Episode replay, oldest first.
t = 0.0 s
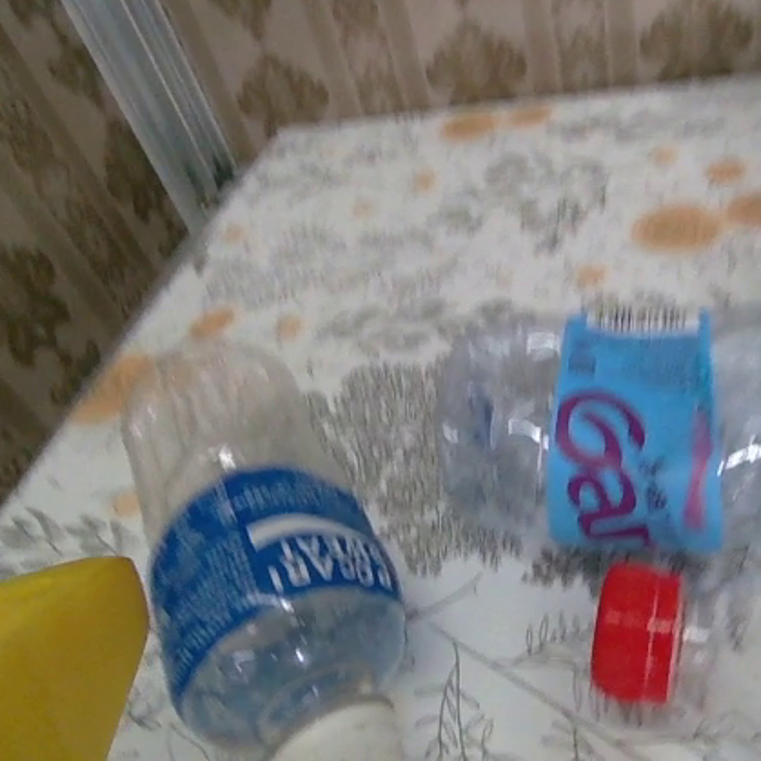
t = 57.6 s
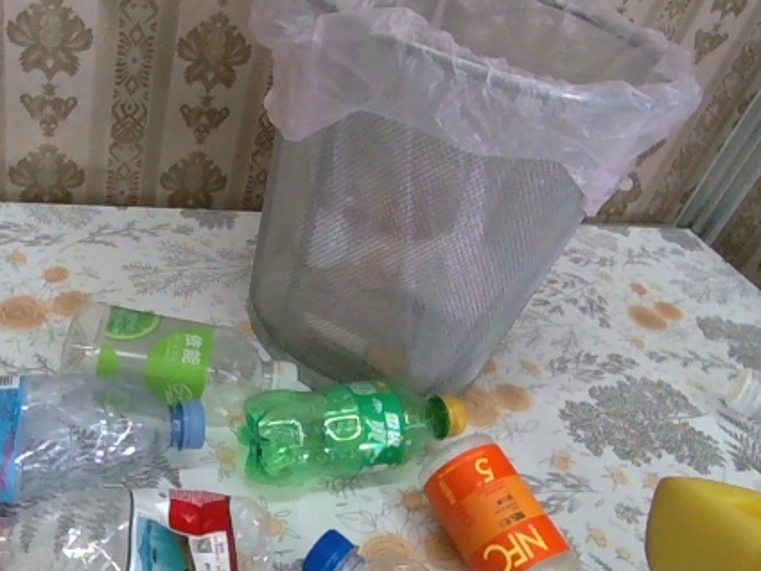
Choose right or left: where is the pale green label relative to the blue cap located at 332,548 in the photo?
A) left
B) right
A) left

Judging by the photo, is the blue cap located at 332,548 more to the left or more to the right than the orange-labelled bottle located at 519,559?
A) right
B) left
B) left

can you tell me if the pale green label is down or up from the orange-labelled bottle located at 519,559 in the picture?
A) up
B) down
A) up

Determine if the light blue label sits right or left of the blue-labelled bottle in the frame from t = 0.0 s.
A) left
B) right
B) right

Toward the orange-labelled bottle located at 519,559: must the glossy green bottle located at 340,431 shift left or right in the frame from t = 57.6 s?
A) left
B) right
B) right

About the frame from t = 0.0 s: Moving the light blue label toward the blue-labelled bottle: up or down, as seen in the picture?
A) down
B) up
A) down

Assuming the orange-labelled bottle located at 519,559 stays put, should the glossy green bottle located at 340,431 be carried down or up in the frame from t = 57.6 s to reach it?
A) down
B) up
A) down

